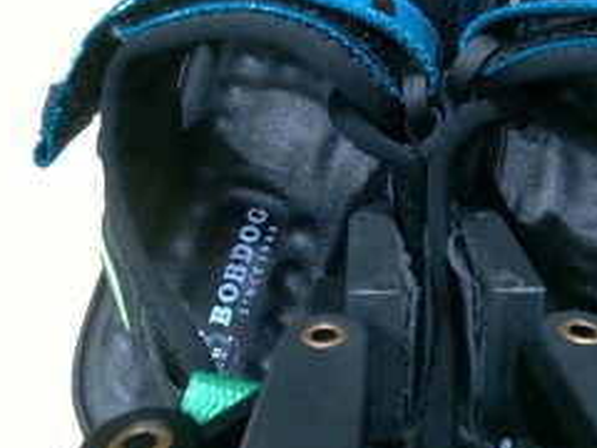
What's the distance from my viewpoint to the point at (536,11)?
Roughly 8.5 centimetres.
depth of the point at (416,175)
Roughly 9.9 centimetres.
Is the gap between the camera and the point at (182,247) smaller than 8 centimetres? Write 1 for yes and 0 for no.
0
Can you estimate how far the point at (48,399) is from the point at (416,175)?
Roughly 12.9 centimetres.
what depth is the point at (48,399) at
Roughly 16.8 centimetres.
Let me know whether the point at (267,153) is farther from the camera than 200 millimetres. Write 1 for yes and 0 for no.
0
